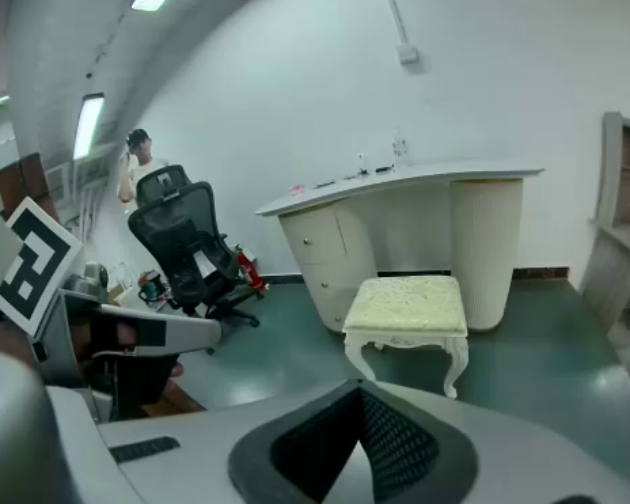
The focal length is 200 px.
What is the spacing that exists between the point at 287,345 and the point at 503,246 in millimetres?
1180

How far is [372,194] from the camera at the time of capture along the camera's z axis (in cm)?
113.9

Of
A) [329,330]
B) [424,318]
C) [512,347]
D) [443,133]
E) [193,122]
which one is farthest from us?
[193,122]

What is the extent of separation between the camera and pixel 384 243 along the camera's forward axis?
1223 mm

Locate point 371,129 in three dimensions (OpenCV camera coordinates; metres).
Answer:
(0.262, -0.634, 0.963)

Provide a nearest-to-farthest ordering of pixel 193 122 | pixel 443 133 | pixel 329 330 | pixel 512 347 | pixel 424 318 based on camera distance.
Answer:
1. pixel 424 318
2. pixel 512 347
3. pixel 443 133
4. pixel 329 330
5. pixel 193 122

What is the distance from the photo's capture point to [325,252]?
0.838 metres

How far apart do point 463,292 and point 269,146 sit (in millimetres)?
1359

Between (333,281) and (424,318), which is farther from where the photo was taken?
(333,281)

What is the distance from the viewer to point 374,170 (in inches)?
41.09

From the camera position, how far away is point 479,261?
604 mm

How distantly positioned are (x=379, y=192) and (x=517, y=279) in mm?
1022

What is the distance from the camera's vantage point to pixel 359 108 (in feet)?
3.092

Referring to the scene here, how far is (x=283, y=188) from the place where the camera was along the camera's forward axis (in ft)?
4.448

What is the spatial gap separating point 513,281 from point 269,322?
164.6 centimetres

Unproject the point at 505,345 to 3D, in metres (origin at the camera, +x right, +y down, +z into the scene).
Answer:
(0.822, 0.394, 0.589)

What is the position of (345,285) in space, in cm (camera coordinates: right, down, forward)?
(13.4, 15.1, 89.9)

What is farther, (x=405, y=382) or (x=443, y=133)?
(x=443, y=133)

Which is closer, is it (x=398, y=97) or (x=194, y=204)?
(x=398, y=97)

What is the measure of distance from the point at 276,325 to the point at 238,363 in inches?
13.62

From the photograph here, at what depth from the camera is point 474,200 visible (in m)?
0.543

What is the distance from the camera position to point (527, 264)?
2.652 ft

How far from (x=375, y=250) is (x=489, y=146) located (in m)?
0.871
